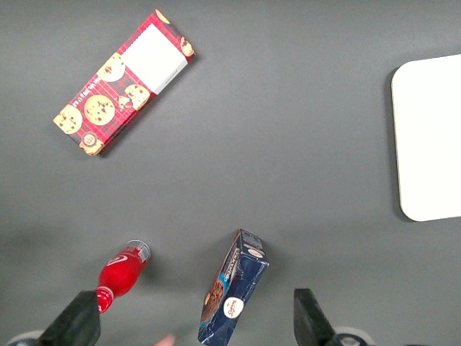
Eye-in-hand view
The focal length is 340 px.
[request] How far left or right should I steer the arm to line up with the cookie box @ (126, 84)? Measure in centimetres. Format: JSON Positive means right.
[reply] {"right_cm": -12.7}
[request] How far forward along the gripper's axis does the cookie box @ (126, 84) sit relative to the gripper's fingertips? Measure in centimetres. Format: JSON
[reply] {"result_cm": 38.2}
